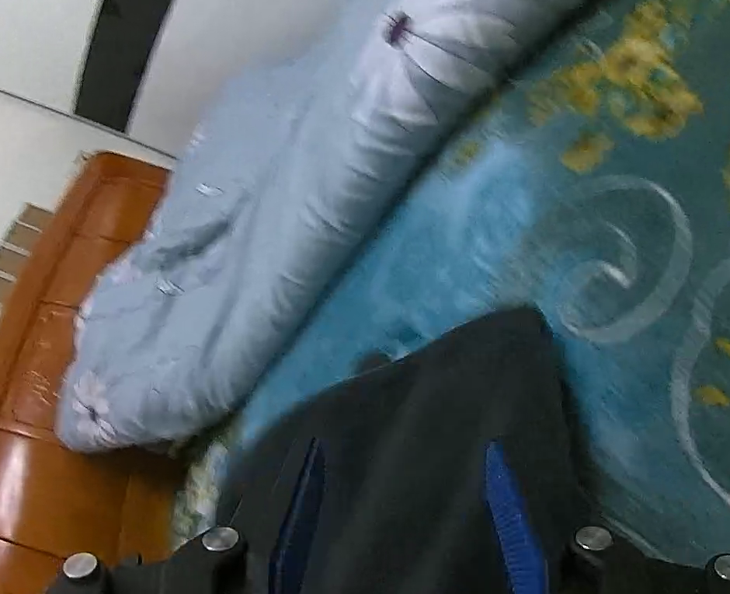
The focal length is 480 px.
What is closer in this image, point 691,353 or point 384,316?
point 691,353

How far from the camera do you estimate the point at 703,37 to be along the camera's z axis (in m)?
0.17

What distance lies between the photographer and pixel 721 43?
6.38 inches

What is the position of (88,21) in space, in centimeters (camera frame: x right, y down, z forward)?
(-103.2, -102.2, 131.7)

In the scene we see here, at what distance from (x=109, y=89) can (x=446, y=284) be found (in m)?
1.81

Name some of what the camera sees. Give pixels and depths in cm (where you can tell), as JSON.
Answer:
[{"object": "dark garment", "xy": [443, 453]}, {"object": "grey quilt", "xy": [366, 142], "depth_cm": 40.2}]

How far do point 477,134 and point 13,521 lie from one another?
1.14 m

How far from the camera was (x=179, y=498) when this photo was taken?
0.97 m

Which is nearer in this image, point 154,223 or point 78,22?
point 154,223

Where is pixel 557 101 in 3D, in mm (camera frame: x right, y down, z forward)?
(123, -130, 275)

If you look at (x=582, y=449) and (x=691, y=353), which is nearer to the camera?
(x=691, y=353)

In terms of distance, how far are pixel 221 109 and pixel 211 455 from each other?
0.94m

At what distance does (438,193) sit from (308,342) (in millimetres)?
239

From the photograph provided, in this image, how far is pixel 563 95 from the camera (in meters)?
0.27

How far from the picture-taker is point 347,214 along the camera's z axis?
446mm

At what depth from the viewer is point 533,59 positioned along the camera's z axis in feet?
1.02

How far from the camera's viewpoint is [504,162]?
1.008 ft

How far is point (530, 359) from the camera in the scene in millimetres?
213
